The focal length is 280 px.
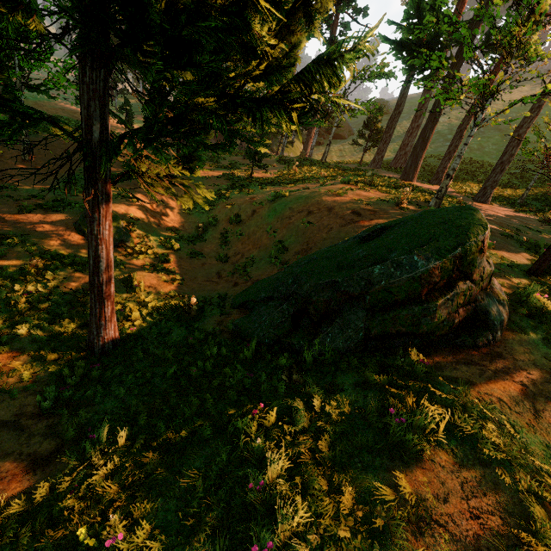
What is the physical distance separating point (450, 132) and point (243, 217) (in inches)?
1577

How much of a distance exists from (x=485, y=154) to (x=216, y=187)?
32827mm

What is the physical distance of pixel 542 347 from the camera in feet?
15.6

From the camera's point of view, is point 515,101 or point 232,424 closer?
point 232,424

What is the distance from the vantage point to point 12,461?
3988 millimetres

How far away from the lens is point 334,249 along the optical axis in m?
6.54

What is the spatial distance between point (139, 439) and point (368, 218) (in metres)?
8.80

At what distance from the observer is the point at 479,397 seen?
3.93m

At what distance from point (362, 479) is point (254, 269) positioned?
8.18 meters

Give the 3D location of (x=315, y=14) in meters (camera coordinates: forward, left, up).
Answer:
(3.46, -0.50, 3.28)

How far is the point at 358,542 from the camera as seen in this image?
2.66 m

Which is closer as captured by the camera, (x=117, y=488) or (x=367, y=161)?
(x=117, y=488)

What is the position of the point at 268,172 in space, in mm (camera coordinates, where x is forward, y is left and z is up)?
(21234, 564, 7930)

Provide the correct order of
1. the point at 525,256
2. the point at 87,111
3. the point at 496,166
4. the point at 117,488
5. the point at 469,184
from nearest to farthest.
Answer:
the point at 117,488 < the point at 87,111 < the point at 525,256 < the point at 496,166 < the point at 469,184

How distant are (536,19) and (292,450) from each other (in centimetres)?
2573

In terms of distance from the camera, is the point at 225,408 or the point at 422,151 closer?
the point at 225,408

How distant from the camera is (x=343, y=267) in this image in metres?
5.13

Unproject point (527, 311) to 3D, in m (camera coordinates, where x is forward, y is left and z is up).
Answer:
(5.69, -5.20, -0.74)

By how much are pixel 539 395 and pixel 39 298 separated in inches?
417

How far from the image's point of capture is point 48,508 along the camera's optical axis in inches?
130

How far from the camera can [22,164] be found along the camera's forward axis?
14242 mm

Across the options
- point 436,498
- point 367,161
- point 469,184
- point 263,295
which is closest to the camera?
point 436,498

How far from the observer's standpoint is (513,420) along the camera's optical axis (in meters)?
3.63
